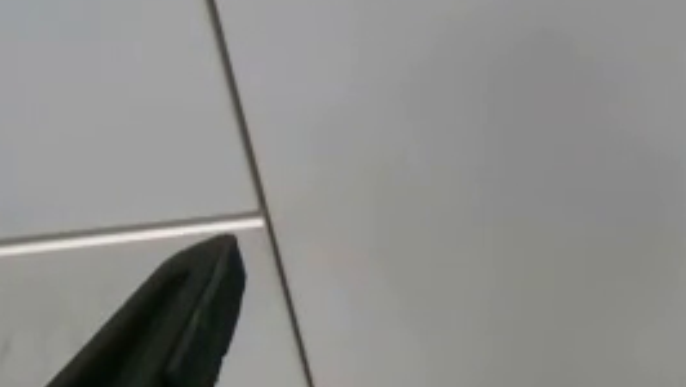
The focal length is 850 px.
Q1. Tell me how far into the scene the spot at pixel column 426, row 339 sits, measured from the camera. Use cm.
A1. 34.2 centimeters

Q2. Tell me how far into the scene the spot at pixel column 671, row 323 sits, measured from the camera. Use cm.
A2. 34.4 centimeters

Q3. Tell me how far into the scene the spot at pixel column 674, row 9 sits, measured from the camera. Use cm.
A3. 26.4 centimeters

Q4. Tell me how far into the scene the spot at pixel column 256, row 187 sits, measured from the camera. Use cm.
A4. 30.1 centimeters

Q5. Tell me how far into the scene the spot at pixel column 377, row 32 sits, measured from the camera. Use cm.
A5. 26.8 centimeters

Q6. Tell me how far into the scene the spot at pixel column 256, row 68 sits, measured from the camera. Use cm.
A6. 27.5 centimeters

Q7. Tell me the distance from the viewpoint to the spot at pixel column 34, row 114. Use cm.
A7. 28.7 centimeters

